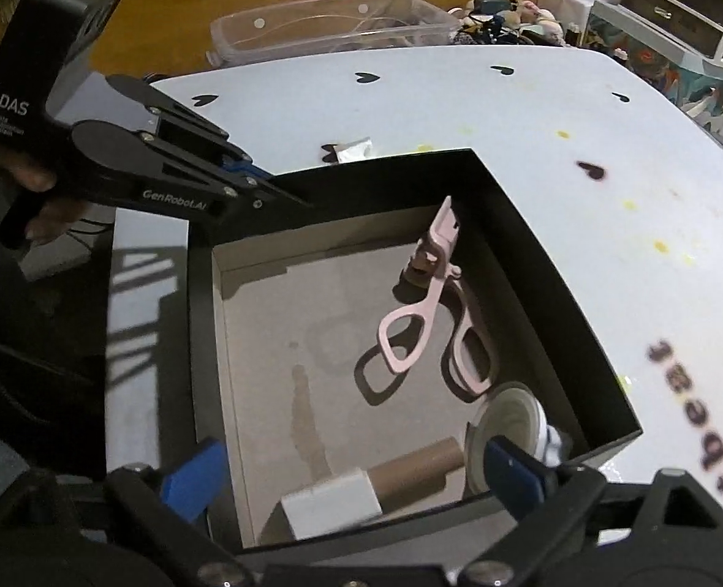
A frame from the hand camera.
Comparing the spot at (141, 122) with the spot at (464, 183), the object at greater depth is the spot at (464, 183).
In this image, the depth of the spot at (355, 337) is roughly 266 mm.
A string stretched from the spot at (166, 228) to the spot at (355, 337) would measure 181 mm.
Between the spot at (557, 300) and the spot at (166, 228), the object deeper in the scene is the spot at (166, 228).
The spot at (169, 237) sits 326 mm from the camera.
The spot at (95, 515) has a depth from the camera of 72 mm.
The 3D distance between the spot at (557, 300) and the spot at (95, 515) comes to 209 mm.
